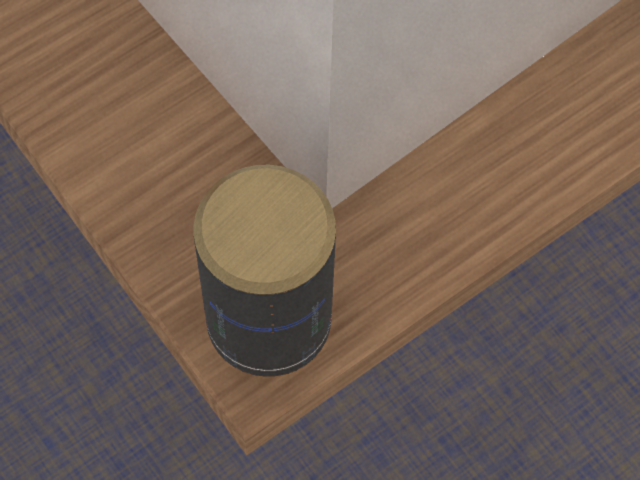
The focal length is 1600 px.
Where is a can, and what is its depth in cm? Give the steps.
Pixel: (266, 268)
Edges: (199, 271), (333, 271)
Apparent size = 333 - 199 = 134 px
Actual size ≈ 6.3 cm
Distance from the camera = focal length * actual size / apparent size = 1600 * 6.3 / 134 = 75.2 cm
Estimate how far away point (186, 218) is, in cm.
87.4
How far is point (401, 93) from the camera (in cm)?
81.6
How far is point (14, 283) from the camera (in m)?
1.566
